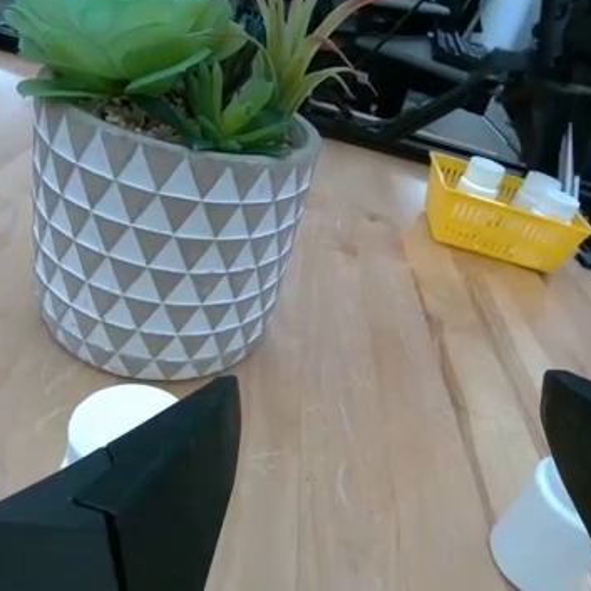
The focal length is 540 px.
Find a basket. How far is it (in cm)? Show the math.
Position in the image: (476, 223)
Edge pixels: (427, 193), (580, 242)
Apparent size = sqrt((580 - 427)**2 + (242 - 193)**2) = 161 px
Actual size ~ 15.0 cm
Distance from the camera = focal length * actual size / apparent size = 540 * 15.0 / 161 = 50.3 cm
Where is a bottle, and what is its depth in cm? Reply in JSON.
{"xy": [484, 174], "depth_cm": 51.6}
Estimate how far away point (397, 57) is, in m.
1.149
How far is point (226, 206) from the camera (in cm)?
22.7
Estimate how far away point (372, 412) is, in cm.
29.6
